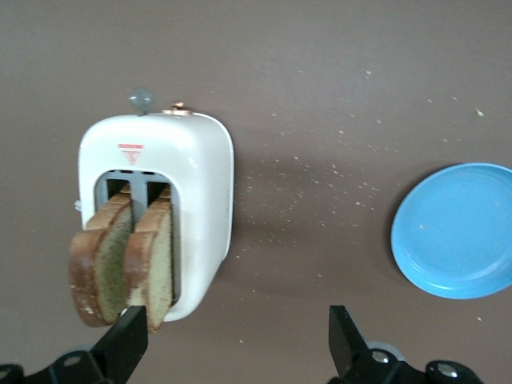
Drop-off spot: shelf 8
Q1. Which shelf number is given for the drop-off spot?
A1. Shelf 8

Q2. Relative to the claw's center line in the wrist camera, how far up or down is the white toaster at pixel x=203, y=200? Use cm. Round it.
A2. 4 cm up.

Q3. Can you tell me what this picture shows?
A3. A white toaster with two slices of bread sits on a crumb-strewn brown surface beside a blue plate, with two dark gripper fingers at the bottom edge.

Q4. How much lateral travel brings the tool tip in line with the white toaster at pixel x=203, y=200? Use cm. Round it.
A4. 4 cm left.

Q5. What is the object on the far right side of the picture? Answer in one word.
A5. Plate

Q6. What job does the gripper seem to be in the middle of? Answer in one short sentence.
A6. It seems to be handling slices of bread at a toaster.

